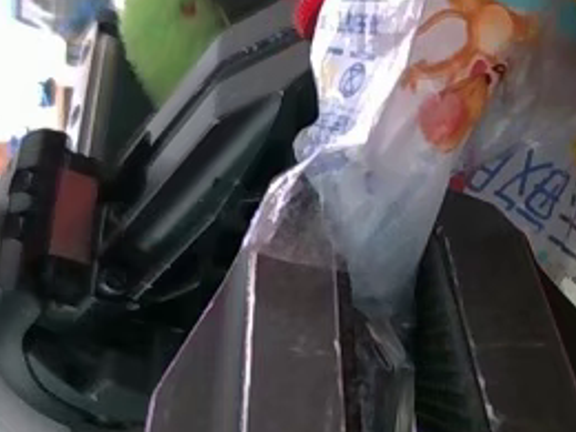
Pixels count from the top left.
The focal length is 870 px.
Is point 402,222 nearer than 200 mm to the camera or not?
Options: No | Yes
Yes
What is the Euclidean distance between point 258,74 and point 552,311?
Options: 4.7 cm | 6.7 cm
6.7 cm
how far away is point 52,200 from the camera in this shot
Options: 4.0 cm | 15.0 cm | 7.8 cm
15.0 cm
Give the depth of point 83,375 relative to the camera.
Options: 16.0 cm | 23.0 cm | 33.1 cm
16.0 cm
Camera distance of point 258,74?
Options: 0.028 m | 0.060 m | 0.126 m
0.126 m
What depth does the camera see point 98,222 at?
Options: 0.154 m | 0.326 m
0.154 m
